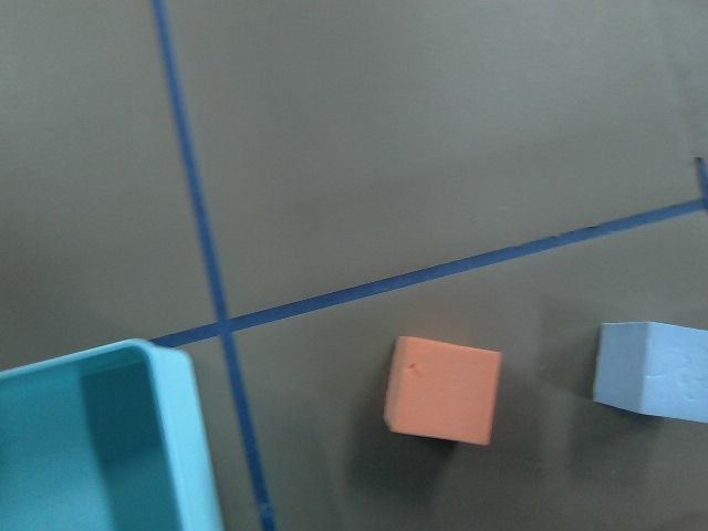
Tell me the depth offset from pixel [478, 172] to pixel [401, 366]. Approximately -6.6 centimetres.
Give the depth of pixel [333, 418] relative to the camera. It's about 38.6 centimetres away.
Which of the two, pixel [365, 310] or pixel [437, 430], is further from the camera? Pixel [365, 310], it's more distant.
